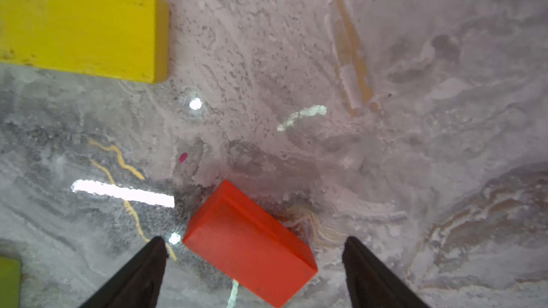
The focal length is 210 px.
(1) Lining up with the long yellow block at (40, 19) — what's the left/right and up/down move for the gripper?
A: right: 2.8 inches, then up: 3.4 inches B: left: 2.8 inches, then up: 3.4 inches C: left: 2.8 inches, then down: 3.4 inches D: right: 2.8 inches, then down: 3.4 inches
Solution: B
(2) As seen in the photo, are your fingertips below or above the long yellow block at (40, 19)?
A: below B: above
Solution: A
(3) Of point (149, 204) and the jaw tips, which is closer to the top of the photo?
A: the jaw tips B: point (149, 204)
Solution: B
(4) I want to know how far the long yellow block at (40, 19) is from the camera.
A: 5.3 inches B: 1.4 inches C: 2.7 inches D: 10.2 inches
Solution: C
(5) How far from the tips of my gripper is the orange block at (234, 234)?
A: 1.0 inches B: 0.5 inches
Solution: B
